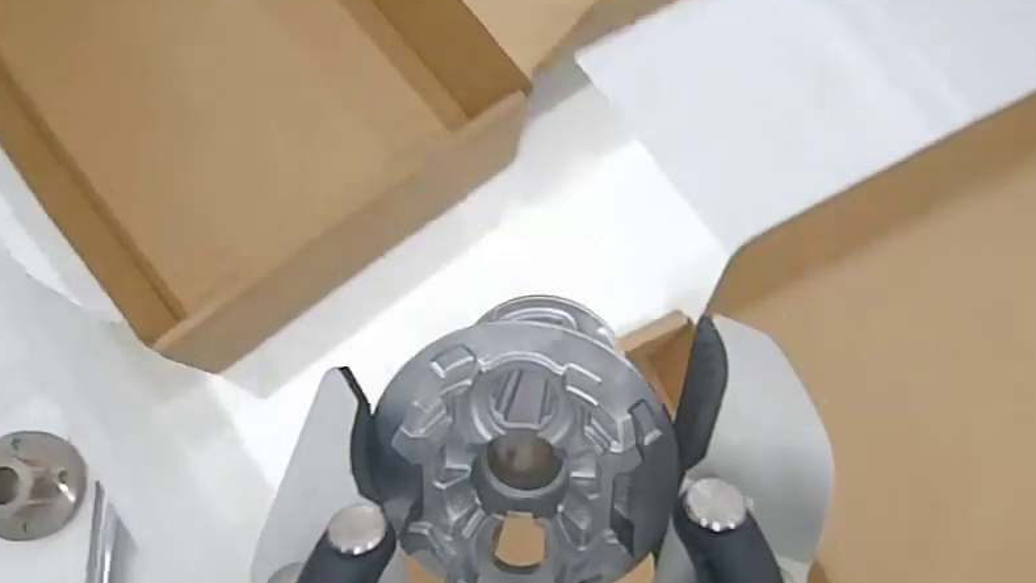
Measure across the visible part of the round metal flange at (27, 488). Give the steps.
Physical span ≈ 5.5 cm
Edge pixels: (27, 431), (27, 540)
Apparent span = 540 − 431 = 109 px
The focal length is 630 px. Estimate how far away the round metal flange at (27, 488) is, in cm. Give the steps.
Depth = focal length × physical span / apparent span = 630 × 5.5 / 109 = 31.8 cm
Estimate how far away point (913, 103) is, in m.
1.001
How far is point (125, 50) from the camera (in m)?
0.361
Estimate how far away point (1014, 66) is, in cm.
102.9
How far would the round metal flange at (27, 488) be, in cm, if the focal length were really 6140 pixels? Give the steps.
Depth = focal length × physical span / apparent span = 6140 × 5.5 / 109 = 309.8 cm
